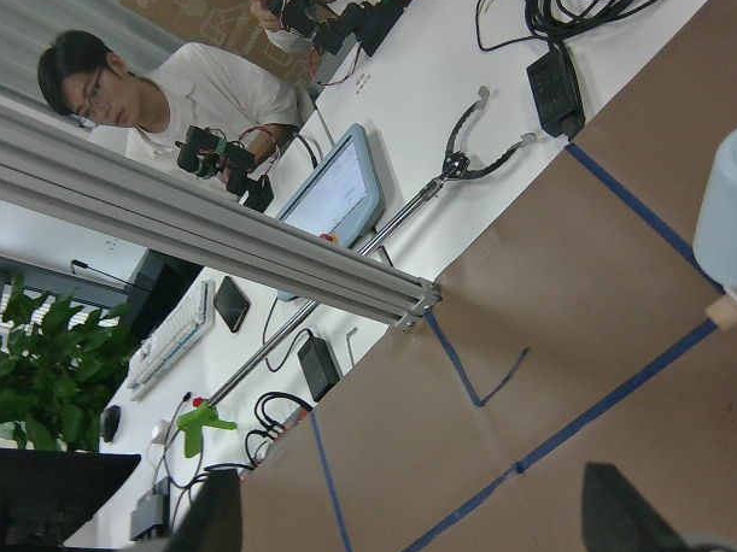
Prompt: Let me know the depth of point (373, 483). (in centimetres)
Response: 65.4 centimetres.

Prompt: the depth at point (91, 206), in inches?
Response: Its depth is about 17.3 inches.

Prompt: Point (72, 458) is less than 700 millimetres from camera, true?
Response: No

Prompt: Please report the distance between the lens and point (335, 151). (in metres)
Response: 1.018 metres or so.

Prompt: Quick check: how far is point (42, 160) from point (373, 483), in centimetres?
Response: ~47.6 centimetres

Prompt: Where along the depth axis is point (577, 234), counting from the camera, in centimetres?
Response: 54.3 centimetres or so.

